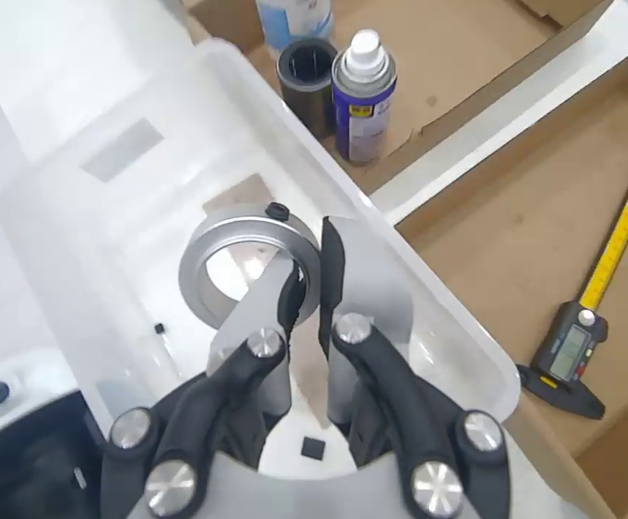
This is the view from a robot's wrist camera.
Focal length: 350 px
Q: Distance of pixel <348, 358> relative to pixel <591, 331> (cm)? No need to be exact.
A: Approx. 26 centimeters.
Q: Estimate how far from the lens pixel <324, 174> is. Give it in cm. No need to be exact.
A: Approx. 22 centimeters.
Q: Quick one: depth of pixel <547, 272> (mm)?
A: Approx. 279 millimeters.
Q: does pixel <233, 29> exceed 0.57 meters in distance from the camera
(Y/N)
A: N.
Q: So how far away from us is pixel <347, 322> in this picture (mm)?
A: Approx. 88 millimeters.
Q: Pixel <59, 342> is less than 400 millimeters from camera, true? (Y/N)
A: Y.
